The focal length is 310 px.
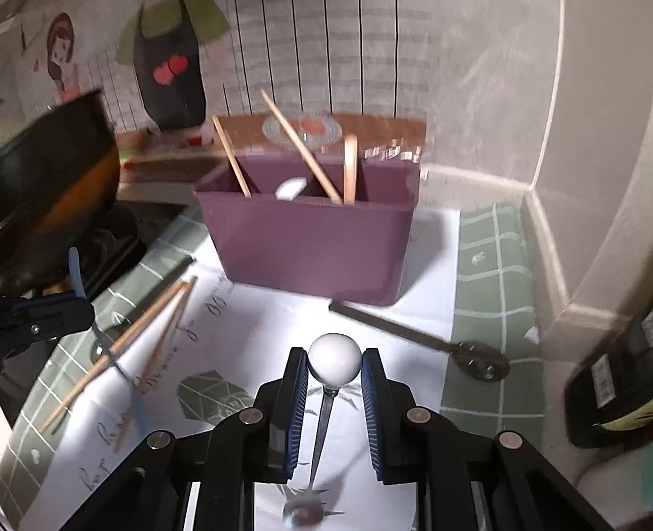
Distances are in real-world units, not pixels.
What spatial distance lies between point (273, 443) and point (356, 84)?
367 mm

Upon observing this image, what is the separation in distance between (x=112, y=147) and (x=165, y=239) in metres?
0.140

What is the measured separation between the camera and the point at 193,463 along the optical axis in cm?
6.3

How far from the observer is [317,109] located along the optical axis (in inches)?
14.21

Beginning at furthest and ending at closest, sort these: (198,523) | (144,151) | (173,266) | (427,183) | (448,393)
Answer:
(144,151)
(427,183)
(173,266)
(448,393)
(198,523)

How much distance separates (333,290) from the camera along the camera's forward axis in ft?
0.899

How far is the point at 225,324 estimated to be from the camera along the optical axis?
0.898 ft

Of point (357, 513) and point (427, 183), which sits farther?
point (427, 183)

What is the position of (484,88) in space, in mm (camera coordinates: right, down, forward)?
(173, -199, 268)

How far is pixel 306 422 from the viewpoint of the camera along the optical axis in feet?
0.662

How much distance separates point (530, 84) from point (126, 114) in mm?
660

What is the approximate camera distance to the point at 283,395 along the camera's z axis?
0.290 feet

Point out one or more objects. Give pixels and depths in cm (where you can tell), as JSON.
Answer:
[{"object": "black pan", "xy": [31, 198]}, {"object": "white ball-handled spoon", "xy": [334, 361], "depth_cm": 11.1}, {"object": "purple divided utensil box", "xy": [311, 242], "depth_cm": 24.3}]

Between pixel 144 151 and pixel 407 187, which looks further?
pixel 144 151

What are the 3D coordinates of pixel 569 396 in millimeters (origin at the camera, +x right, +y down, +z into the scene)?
(198, 105, 175)

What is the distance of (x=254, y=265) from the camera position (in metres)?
0.282

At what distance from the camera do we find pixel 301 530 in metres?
0.139

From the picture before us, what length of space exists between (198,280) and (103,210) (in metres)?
0.150
